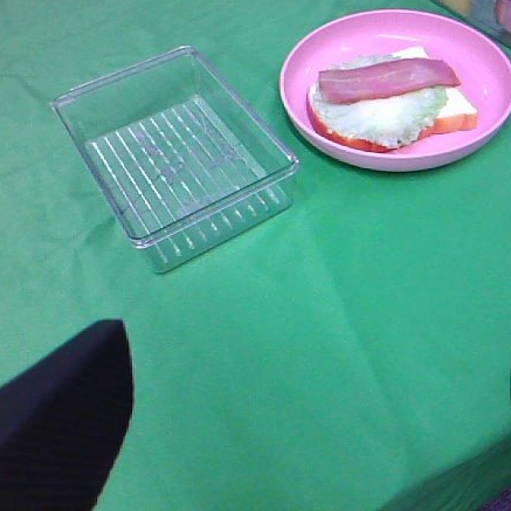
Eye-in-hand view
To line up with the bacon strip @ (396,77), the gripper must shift right.
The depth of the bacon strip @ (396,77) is 51.8 cm.
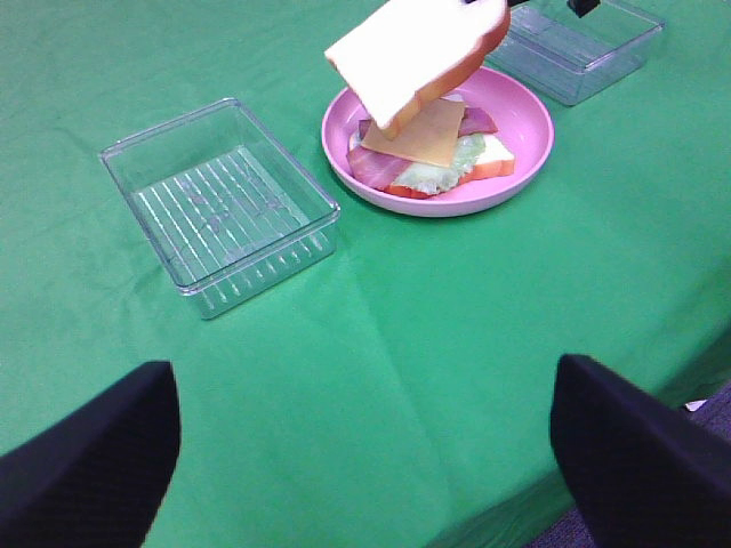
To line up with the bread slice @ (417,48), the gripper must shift right.
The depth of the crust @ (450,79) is 40.4 cm.
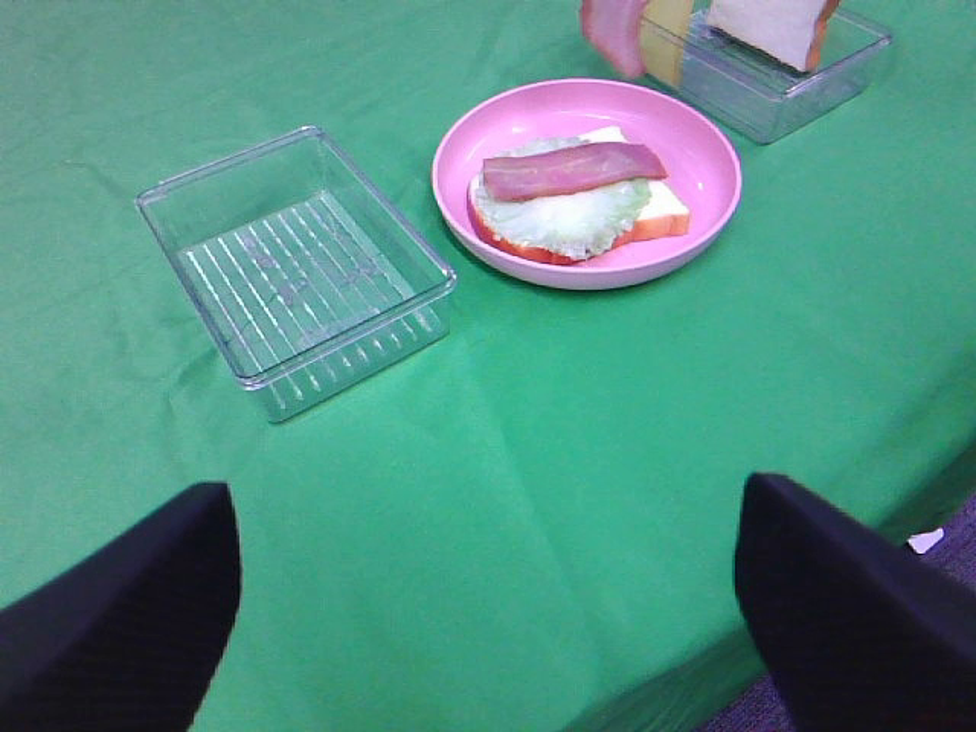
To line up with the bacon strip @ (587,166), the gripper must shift right.
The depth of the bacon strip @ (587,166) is 51.5 cm.
